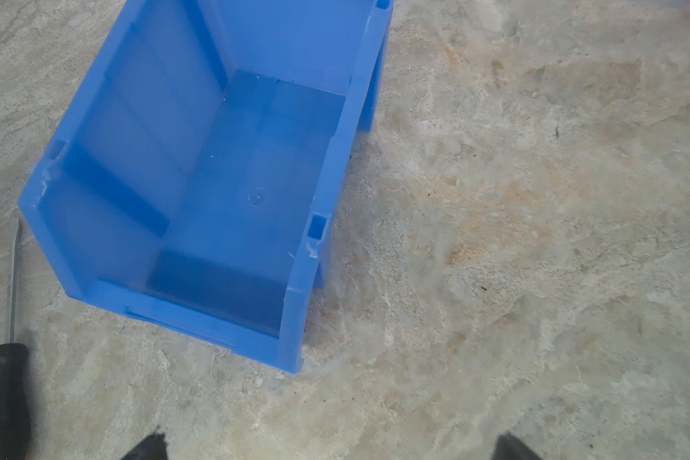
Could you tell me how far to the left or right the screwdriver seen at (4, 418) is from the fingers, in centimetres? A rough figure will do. 23 cm left
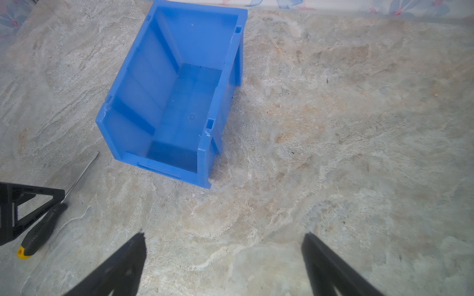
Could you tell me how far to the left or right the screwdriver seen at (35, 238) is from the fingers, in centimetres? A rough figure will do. 31 cm left
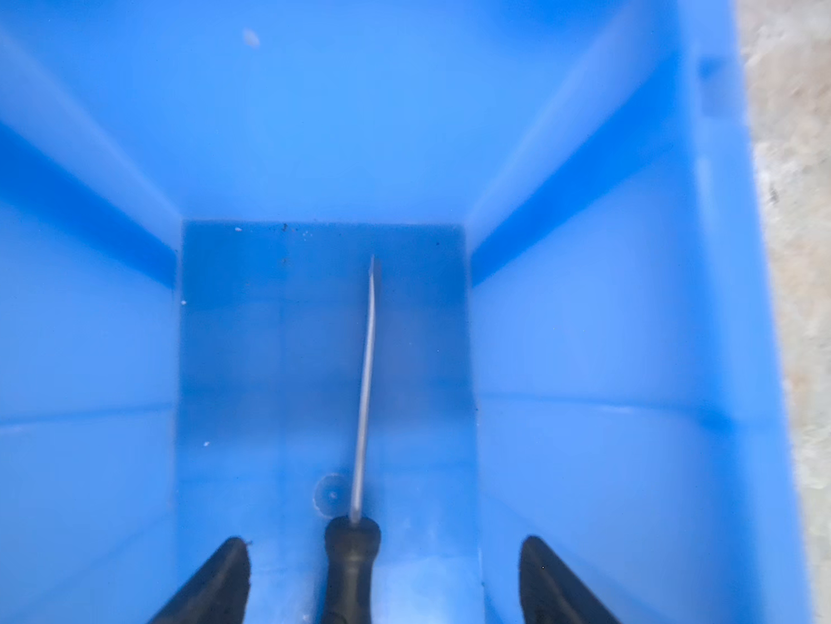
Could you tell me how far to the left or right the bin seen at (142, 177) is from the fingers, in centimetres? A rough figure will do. 8 cm left
